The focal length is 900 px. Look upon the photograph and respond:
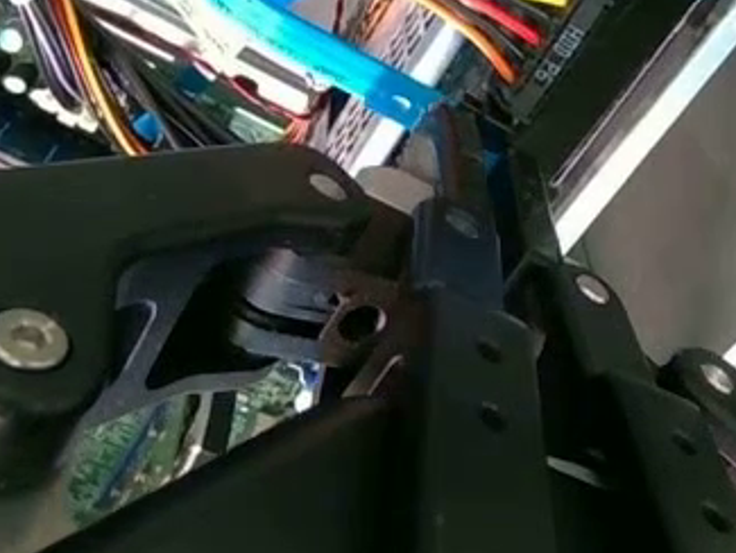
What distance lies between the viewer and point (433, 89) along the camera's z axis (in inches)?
6.37

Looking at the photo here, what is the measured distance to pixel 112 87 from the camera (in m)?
0.251

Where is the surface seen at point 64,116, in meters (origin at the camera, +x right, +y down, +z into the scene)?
(-0.096, -0.051, 0.285)

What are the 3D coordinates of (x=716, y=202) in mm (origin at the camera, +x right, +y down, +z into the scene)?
(92, -19, 232)

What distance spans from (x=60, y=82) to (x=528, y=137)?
14.8cm

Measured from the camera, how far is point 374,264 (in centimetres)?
11.8

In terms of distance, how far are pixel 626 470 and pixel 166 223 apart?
5.4 centimetres

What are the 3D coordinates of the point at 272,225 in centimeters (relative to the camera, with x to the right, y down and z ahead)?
(-1.1, -0.6, 10.4)

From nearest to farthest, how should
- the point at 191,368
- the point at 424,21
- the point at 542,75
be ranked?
1. the point at 191,368
2. the point at 542,75
3. the point at 424,21

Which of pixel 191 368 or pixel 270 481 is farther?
pixel 191 368

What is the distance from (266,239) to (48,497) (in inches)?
1.55

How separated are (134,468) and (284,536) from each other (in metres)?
0.307

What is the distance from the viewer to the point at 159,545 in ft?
0.226

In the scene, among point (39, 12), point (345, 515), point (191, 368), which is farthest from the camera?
point (39, 12)

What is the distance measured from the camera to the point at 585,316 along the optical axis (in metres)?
0.118

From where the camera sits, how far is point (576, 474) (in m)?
0.097

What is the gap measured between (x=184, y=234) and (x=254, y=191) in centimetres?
1.4

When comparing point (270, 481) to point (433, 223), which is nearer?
point (270, 481)

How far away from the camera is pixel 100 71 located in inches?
9.65

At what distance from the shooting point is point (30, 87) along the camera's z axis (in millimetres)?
294

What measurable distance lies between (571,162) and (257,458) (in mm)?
103

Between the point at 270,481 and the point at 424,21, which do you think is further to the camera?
the point at 424,21

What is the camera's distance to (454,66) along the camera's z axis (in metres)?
0.160
